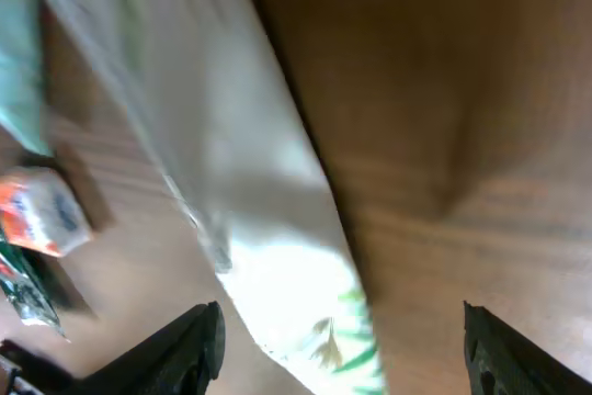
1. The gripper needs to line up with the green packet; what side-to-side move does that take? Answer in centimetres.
left by 29.5 cm
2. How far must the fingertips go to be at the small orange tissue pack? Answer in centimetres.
22.2 cm
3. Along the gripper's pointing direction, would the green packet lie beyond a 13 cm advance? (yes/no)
yes
